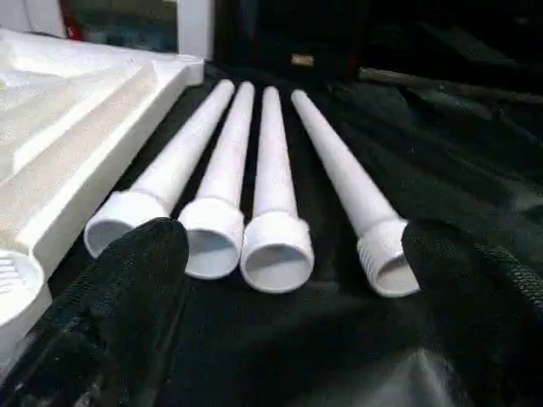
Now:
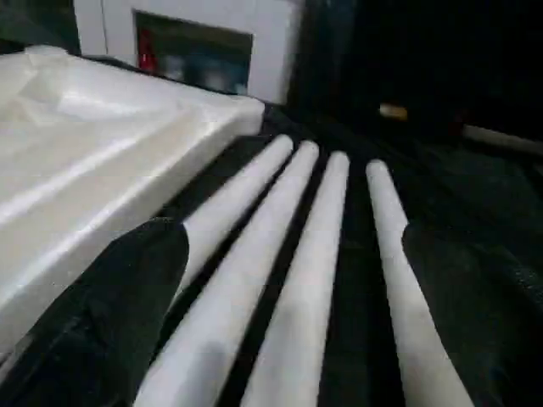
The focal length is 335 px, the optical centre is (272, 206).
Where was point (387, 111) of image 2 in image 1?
[297, 60]
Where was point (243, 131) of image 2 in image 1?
[191, 80]
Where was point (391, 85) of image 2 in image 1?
[297, 37]
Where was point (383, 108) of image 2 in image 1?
[294, 58]
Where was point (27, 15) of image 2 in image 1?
out of view
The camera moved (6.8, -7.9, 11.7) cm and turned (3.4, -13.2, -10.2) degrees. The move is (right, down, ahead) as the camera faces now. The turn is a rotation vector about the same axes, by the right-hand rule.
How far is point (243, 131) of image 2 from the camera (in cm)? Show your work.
In image 1: (191, 80)
Lens distortion: small
Corrected for the turn = (191, 80) rotated by (-3.4, 13.2, 10.2) degrees = (291, 99)
Parallax in x = 291 - 243 = 48 px
Pixels from centre = 291 - 272 = 19 px
Depth = (focal length * move right - pixels from centre * move ahead) / parallax = (335 * 6.8 - 19 * 11.7) / 48 = (2278 - 222.3) / 48 = 2055.7 / 48 = 42.8 cm
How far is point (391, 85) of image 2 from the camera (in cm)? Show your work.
In image 1: (297, 37)
Lens distortion: small
Corrected for the turn = (297, 37) rotated by (-3.4, 13.2, 10.2) degrees = (405, 67)
Parallax in y = 67 - 85 = -18 px
Pixels from centre = 67 - 206 = -139 px
Depth = (focal length * move down - pixels from centre * move ahead) / parallax = (335 * (-7.9) - (-139) * 11.7) / (-18) = (-2646.5 - (-1626.3)) / (-18) = -1020.2 / (-18) = 56.7 cm
